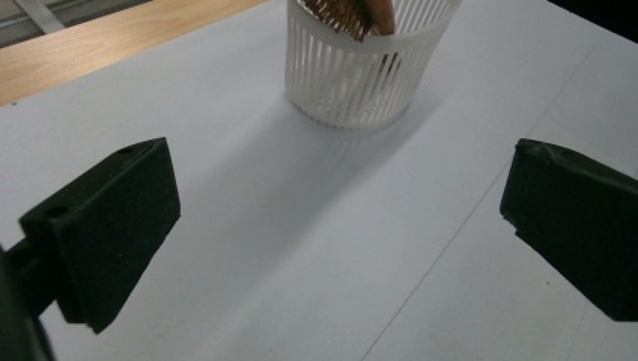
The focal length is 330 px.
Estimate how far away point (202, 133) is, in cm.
25.2
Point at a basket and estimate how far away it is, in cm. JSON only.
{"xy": [352, 78], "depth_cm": 22.2}
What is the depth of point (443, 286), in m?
0.212
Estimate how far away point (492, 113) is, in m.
0.314
